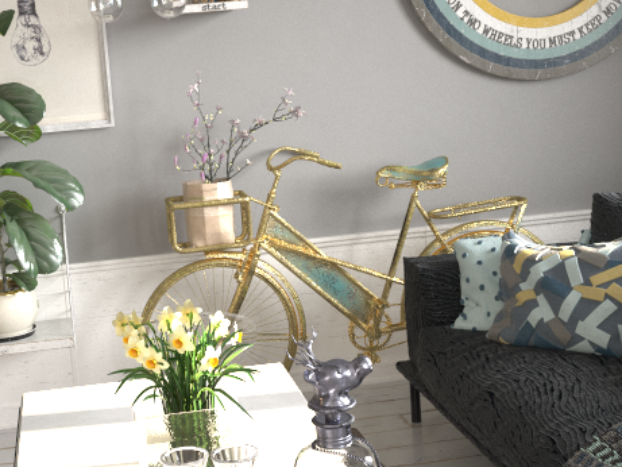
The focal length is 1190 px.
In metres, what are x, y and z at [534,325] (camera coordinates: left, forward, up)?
(-0.66, 3.60, -0.27)

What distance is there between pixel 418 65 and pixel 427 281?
3.16 ft

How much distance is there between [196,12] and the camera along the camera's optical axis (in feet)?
14.3

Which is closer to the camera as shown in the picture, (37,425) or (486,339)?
(37,425)

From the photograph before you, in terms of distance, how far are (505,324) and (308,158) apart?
0.90 metres

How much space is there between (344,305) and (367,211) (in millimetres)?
401

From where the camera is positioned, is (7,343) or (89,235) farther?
(89,235)

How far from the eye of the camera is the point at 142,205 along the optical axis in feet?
14.6

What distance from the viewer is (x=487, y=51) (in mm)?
4583

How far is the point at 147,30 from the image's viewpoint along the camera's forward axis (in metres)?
4.33

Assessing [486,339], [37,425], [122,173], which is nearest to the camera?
[37,425]

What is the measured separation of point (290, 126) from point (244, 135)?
304mm

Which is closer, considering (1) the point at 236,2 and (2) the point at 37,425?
(2) the point at 37,425

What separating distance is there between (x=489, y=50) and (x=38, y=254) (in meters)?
1.86

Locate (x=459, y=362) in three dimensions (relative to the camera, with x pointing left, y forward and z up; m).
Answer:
(-0.45, 3.70, -0.39)

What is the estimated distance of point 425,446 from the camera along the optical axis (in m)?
4.03

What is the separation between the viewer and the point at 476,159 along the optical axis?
4685 millimetres

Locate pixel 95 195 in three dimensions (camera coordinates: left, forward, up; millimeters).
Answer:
(802, 4394, 143)

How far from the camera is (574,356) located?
3507 millimetres

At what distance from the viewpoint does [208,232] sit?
13.9ft

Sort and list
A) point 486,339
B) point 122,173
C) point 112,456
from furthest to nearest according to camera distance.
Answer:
1. point 122,173
2. point 486,339
3. point 112,456

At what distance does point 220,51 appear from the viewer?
14.5 ft

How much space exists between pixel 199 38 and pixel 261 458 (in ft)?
7.08
